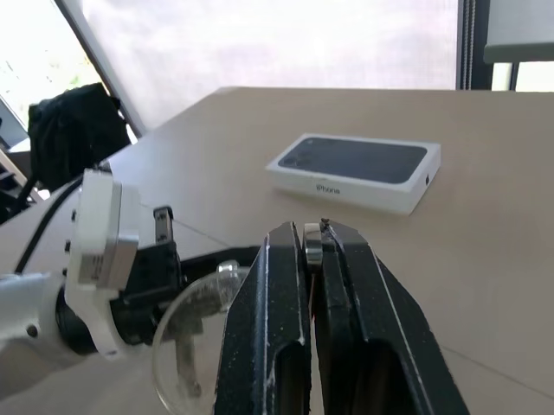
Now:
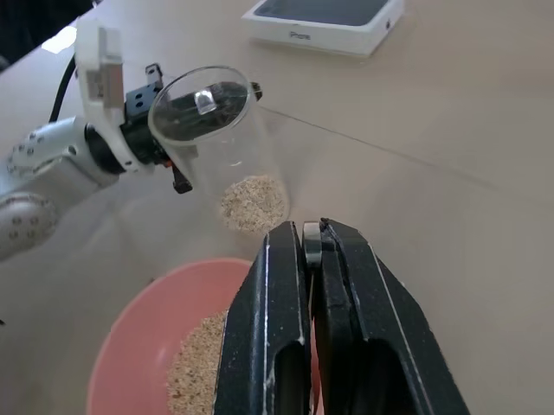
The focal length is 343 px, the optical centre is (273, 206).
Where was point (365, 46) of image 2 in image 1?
[404, 204]
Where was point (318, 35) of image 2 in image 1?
[349, 190]
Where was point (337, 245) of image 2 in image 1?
on the gripper
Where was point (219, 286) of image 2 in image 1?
out of view
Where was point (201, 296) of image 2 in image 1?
out of view
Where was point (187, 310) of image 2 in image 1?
out of view
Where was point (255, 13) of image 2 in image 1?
[280, 164]
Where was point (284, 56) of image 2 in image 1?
[311, 209]
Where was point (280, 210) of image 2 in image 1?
out of view
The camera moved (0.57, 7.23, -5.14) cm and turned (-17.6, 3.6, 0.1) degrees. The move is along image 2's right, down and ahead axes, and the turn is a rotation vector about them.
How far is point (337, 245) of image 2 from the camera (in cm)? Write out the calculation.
Same point in image 1: it moves with the camera, so can't triangulate
Depth by eye: about 7.9 cm
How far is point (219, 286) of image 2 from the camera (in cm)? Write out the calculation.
Same point in image 1: out of view, so can't triangulate
Depth by eye: about 24.5 cm
